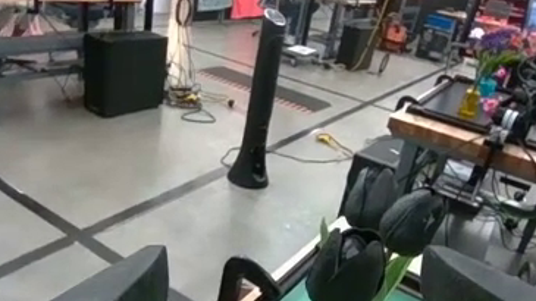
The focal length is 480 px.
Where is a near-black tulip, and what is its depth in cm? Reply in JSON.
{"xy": [347, 272], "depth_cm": 22.0}
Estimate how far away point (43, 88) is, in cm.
395.3
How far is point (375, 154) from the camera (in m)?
2.379
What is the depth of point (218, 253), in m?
2.294
